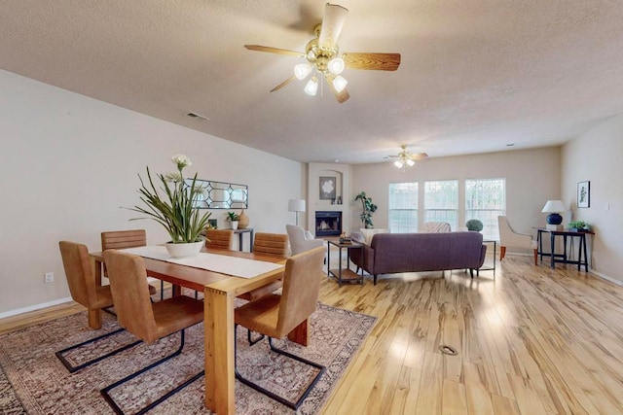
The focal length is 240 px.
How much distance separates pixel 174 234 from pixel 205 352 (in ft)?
3.27

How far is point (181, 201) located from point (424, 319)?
261 cm

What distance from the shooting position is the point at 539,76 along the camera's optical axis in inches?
97.8

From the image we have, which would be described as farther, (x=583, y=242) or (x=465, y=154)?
(x=465, y=154)

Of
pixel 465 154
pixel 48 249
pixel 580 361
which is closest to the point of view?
pixel 580 361

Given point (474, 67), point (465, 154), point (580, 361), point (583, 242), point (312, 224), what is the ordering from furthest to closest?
point (312, 224)
point (465, 154)
point (583, 242)
point (474, 67)
point (580, 361)

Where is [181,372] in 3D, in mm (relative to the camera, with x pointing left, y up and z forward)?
(926, -1179, 1744)

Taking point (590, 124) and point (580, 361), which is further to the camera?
point (590, 124)

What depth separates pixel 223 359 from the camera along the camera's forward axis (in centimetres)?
135

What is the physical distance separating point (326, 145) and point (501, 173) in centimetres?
441

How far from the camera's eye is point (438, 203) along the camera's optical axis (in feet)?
22.4

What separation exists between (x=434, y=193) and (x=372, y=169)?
1923 millimetres

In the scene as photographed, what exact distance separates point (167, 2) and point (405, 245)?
144 inches

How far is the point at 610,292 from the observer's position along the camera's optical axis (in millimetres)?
3312

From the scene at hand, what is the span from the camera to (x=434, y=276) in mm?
4137

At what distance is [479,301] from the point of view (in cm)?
303

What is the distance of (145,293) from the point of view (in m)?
1.39

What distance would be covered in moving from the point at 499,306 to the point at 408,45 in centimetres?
301

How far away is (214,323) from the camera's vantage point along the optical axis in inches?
53.9

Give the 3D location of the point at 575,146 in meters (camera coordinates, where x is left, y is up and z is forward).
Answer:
(-5.16, 1.20, 4.78)

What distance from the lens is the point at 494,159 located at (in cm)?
605

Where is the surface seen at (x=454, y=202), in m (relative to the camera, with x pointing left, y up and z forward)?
(-3.85, 0.13, 6.62)

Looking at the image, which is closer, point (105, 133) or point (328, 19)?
point (328, 19)
